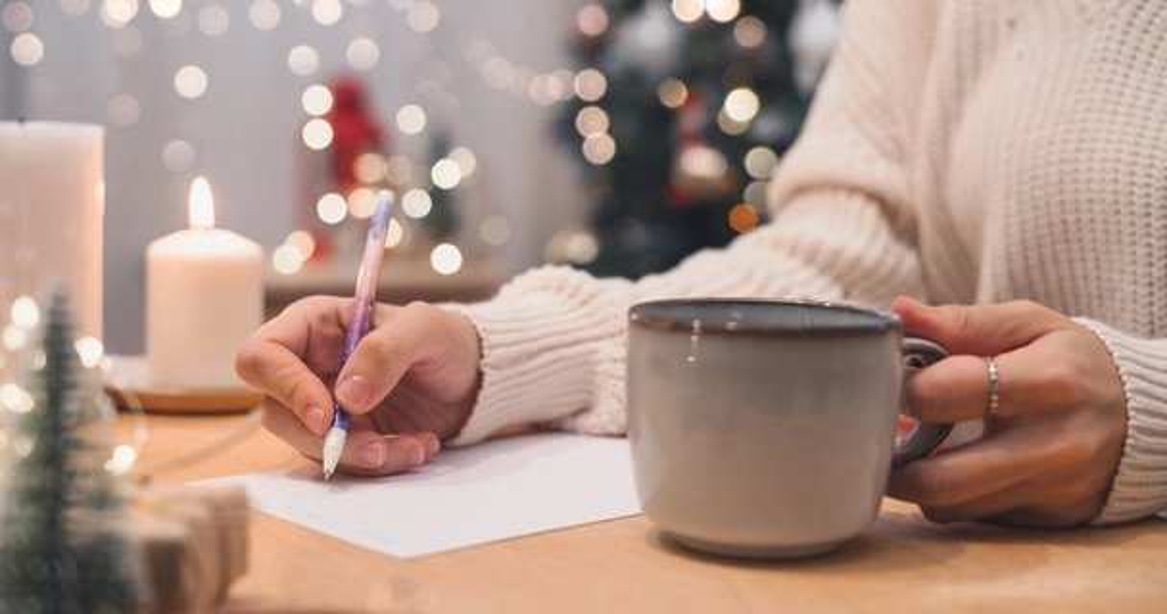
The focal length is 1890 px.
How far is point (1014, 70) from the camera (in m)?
1.088
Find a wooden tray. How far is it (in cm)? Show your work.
Pixel: (167, 396)
Endpoints: (106, 380), (254, 407)
Apparent size = √((254 - 106)² + (407 - 380)²) = 150 px
Physical size ≈ 8.2 cm
Depth = focal length · physical size / apparent size = 1890 · 8.2 / 150 = 103.3 cm
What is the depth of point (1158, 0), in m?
1.039
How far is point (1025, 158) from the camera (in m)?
1.053
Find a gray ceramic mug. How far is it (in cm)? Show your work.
Pixel: (768, 419)
Endpoints: (630, 430), (949, 426)
Apparent size = √((949 - 630)² + (430 - 426)²) = 319 px
Physical size ≈ 12.6 cm
Depth = focal length · physical size / apparent size = 1890 · 12.6 / 319 = 74.7 cm
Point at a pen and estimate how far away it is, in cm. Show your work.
Pixel: (359, 325)
Endpoints: (325, 478), (386, 190)
Apparent size = √((386 - 325)² + (478 - 190)²) = 294 px
Physical size ≈ 14.4 cm
Depth = focal length · physical size / apparent size = 1890 · 14.4 / 294 = 92.6 cm
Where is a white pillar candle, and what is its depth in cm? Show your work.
Pixel: (200, 300)
Endpoints: (192, 386), (206, 183)
Apparent size = √((206 - 192)² + (386 - 183)²) = 203 px
Physical size ≈ 11.8 cm
Depth = focal length · physical size / apparent size = 1890 · 11.8 / 203 = 109.9 cm
